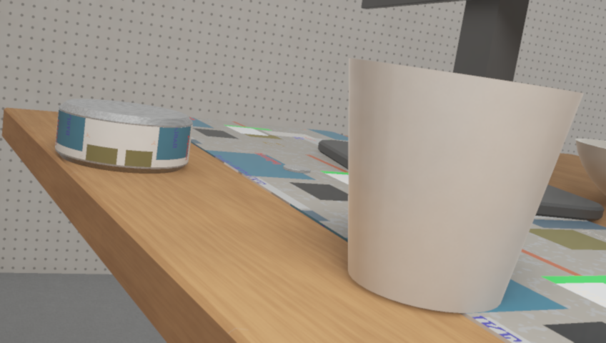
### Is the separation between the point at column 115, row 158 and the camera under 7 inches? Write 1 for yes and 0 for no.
0

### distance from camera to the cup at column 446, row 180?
roughly 9.1 inches

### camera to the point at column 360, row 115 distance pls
roughly 9.8 inches

